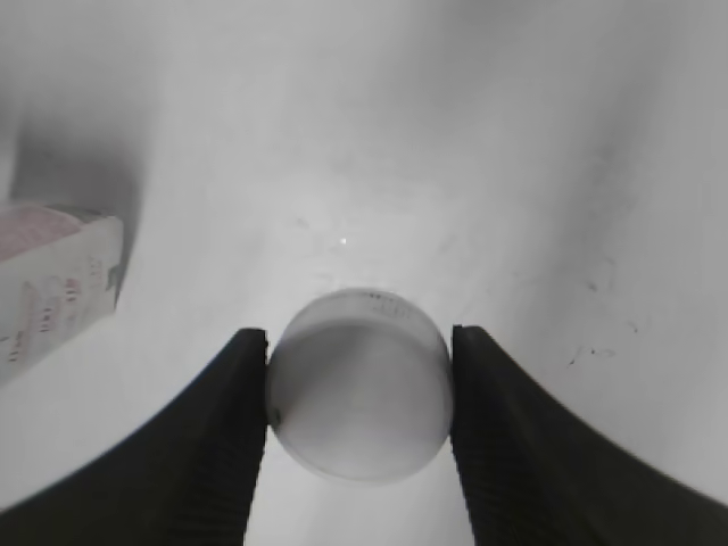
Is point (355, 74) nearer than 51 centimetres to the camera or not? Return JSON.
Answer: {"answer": true}
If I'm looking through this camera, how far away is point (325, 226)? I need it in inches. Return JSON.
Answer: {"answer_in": 10.1}
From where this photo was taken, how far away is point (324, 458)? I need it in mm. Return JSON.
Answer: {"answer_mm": 114}
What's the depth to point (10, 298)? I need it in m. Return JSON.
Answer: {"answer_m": 0.188}
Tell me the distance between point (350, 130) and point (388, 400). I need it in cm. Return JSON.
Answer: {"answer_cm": 16.0}
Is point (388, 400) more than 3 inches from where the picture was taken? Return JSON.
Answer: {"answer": true}
